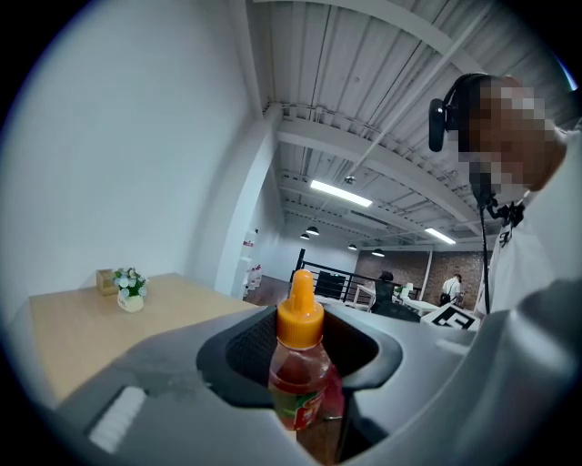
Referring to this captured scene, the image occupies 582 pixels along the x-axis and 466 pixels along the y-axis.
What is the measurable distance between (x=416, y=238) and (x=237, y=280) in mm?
5601

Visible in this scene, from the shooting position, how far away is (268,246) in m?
4.431

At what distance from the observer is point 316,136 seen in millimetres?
1583

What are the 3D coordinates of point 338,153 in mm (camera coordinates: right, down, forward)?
(621, -1130, 1682)

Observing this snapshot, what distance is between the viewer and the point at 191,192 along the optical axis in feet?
2.959

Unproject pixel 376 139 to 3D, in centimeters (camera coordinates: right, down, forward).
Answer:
(91.9, -105.6, 119.9)

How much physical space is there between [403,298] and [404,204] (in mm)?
2225

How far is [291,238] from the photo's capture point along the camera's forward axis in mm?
4601

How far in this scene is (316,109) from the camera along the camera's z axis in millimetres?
1387

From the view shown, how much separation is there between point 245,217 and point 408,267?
18.144ft

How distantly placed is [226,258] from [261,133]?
144.8 centimetres

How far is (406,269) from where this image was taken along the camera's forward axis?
162.14 inches

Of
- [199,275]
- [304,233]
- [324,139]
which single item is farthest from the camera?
[304,233]

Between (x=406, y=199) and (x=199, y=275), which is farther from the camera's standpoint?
(x=406, y=199)

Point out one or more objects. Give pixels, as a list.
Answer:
- orange cap (299,313)
- bottle (297,375)

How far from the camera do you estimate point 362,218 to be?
12.608 ft

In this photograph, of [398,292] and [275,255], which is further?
[275,255]

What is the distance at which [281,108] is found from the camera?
4.745 feet
